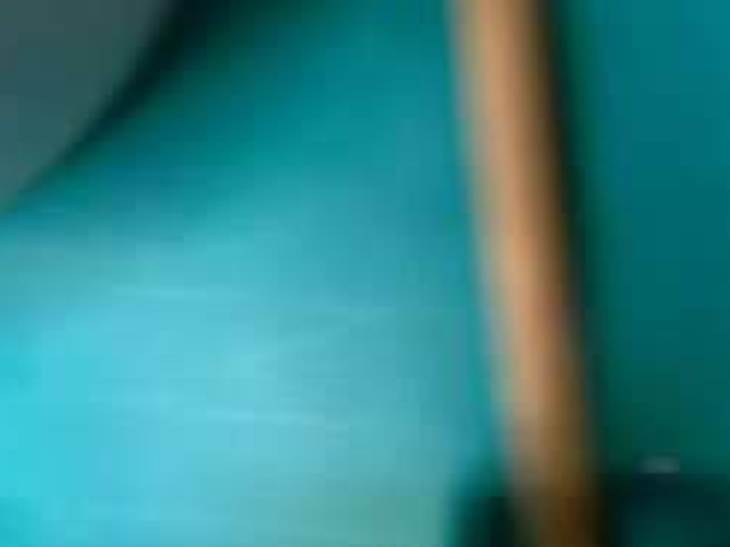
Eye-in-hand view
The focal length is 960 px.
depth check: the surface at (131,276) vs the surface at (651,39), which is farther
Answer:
surface at (131,276)
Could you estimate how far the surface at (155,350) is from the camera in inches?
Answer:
4.4
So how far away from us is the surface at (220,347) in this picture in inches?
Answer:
4.3
